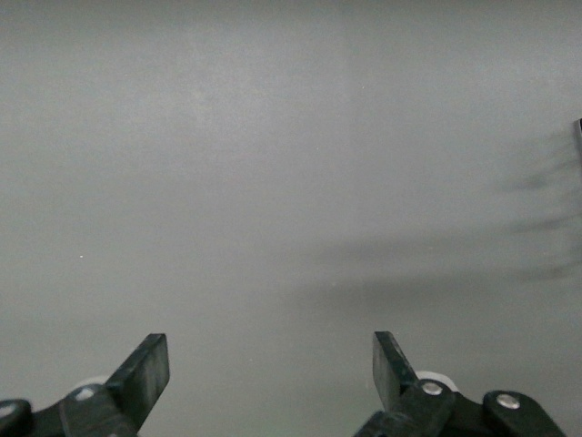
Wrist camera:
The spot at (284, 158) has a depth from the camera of 513 millimetres.
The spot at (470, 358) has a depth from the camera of 564 millimetres.
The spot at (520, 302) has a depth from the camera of 547 millimetres.
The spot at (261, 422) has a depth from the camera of 589 millimetres.
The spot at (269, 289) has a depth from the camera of 548 millimetres.
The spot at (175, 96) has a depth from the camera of 499 millimetres.
